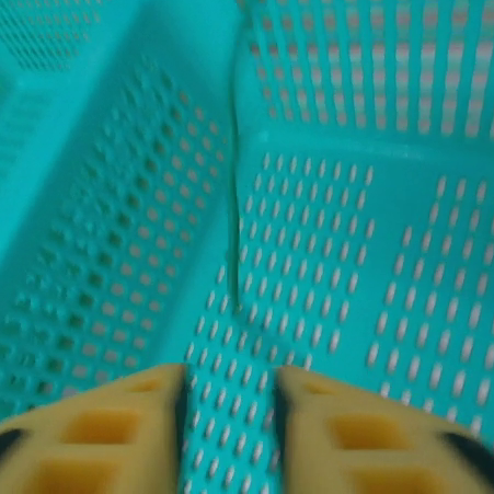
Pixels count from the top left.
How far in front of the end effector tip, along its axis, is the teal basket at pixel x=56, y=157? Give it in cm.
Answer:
Approx. 10.8 cm.
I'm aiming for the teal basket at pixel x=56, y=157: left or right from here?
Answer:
Left.
